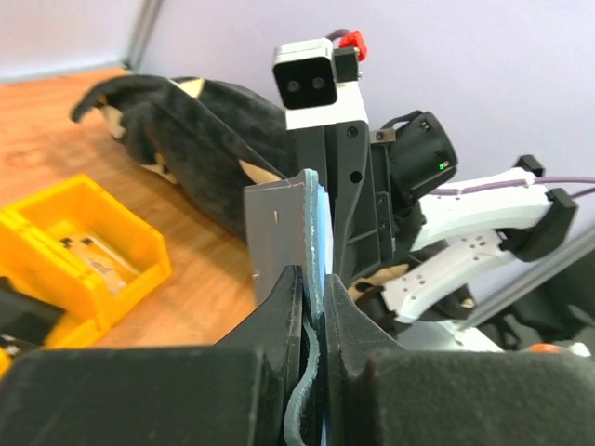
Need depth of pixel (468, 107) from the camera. 0.758 m or so.
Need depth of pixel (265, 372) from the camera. 0.041 m or so.
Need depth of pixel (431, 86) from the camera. 0.767 m or so.
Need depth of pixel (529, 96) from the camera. 0.710 m or so.
